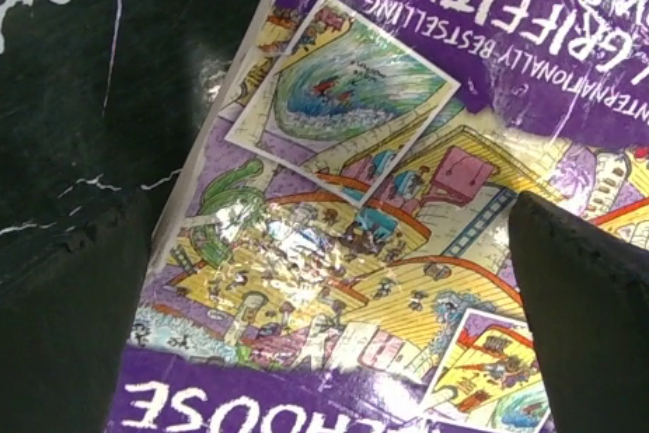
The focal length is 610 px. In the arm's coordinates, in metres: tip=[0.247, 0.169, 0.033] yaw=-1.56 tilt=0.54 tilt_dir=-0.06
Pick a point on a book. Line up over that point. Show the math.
Book: at (495, 52)
Where the gripper would land: (328, 203)
Gap right in the image ≈ 0.037 m
Gap up in the image ≈ 0.039 m
Image right, in the arm's axes = (cos(yaw), sin(yaw)) = (cos(-1.56), sin(-1.56)) = (0.011, -1.000)
Image up, in the arm's axes = (-sin(yaw), cos(yaw)) = (1.000, 0.011)
Move = gap right × image right + gap up × image up = 0.037 × (0.011, -1.000) + 0.039 × (1.000, 0.011) = (0.039, -0.037) m
New position = tip + move = (0.247, 0.169) + (0.039, -0.037) = (0.286, 0.132) m
Distance to move = √(0.039² + (-0.037)²) = 0.054 m
Lined up before the move (within 0.02 m)? 0.054 ≥ 0.02, so no
